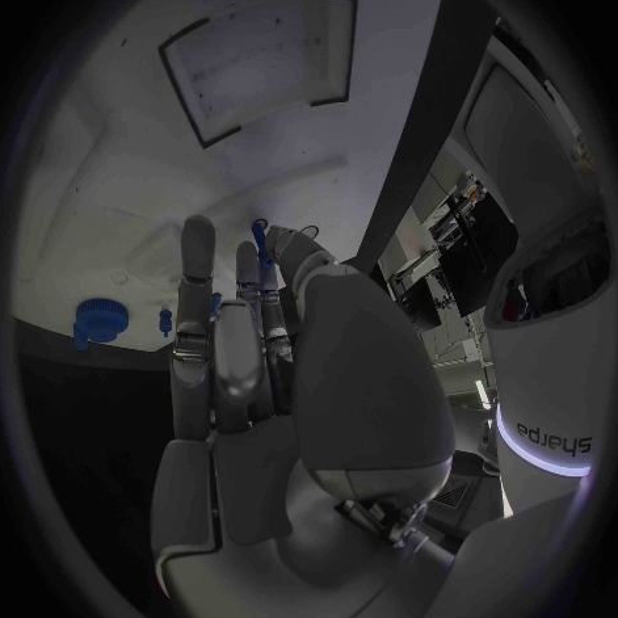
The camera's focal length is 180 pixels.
**Question:** Checking: how far is the spot at pixel (277, 163) from my camera right now, in cm?
**Answer:** Maybe 9.3 cm.

**Question:** Which of the spot at pixel (152, 329) and the spot at pixel (452, 333) is at the greater distance from the camera?
**Answer:** The spot at pixel (452, 333) is deeper.

**Question:** what is distance of the spot at pixel (255, 232) to the camera
Use cm.
**Answer:** The camera is 11.9 cm from the spot at pixel (255, 232).

**Question:** Let me know the depth of the spot at pixel (255, 156). Use cm.
**Answer:** I'd estimate 8.4 cm.

**Question:** What's the spatial distance between the spot at pixel (152, 329) and the spot at pixel (452, 333), in cm?
**Answer:** Roughly 409.7 cm in a straight line.

**Question:** Depth estimate for the spot at pixel (186, 210), please. Use cm.
**Answer:** I'd estimate 8.8 cm.

**Question:** At what distance from the camera does the spot at pixel (461, 353) appear, in cm?
**Answer:** Roughly 272.9 cm from the viewpoint.

